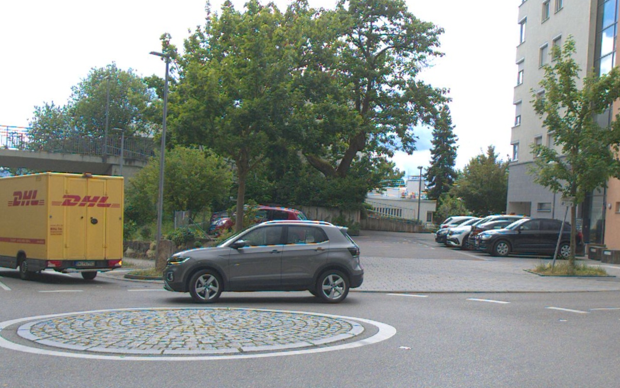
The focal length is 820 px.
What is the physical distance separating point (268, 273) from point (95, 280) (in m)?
8.14

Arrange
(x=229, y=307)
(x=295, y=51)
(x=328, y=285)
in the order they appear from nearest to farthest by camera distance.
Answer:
(x=229, y=307)
(x=328, y=285)
(x=295, y=51)

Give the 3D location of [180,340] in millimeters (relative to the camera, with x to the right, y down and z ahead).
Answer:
(-1624, 1748, 10214)

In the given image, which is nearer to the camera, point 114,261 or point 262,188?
point 114,261

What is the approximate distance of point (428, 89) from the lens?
52718 millimetres

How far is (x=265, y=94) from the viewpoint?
30485 millimetres

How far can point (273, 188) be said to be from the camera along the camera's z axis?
165 feet

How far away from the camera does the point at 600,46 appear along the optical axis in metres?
43.6

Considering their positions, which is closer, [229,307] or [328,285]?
[229,307]

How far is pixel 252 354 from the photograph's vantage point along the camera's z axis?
958 cm

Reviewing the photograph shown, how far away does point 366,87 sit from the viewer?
51.4 m

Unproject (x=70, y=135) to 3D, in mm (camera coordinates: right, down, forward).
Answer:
(-15852, -3680, 54472)

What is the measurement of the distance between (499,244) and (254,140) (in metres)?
11.5

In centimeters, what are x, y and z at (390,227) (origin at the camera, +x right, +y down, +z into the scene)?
(564, 223, 5698)

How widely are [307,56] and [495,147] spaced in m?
37.2

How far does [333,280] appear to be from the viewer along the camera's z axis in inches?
643

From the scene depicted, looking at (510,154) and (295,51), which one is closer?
(295,51)

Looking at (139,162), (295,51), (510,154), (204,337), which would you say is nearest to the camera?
(204,337)

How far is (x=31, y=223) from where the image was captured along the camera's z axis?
21.4 m

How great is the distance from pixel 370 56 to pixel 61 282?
40.2 m

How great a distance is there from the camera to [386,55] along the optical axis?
57161 mm

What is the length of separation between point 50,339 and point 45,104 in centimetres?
4855

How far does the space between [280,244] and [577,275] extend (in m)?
10.4
